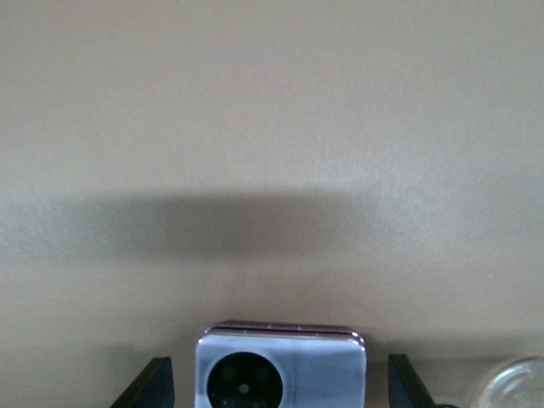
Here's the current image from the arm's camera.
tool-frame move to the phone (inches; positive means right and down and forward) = (0.0, 0.4, -0.2)
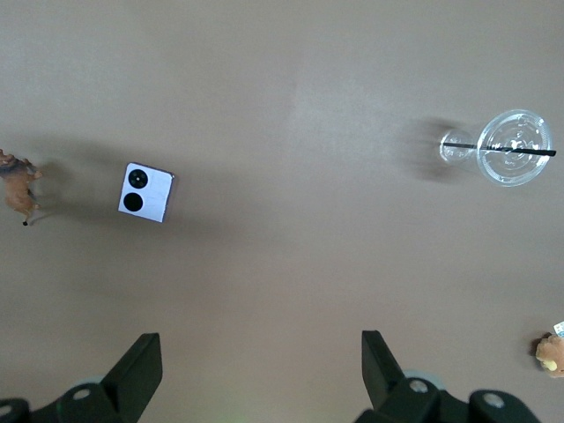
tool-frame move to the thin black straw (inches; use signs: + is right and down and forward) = (12.7, -4.0, 9.4)
